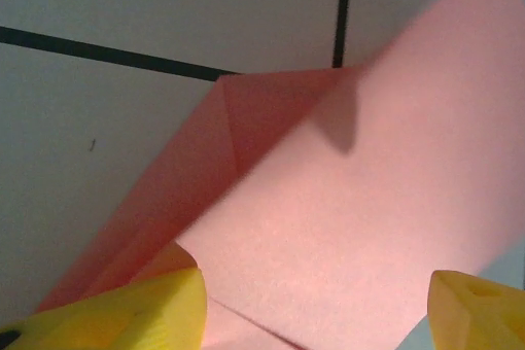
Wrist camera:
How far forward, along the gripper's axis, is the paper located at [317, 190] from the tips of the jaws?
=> Approximately 0.041 m.
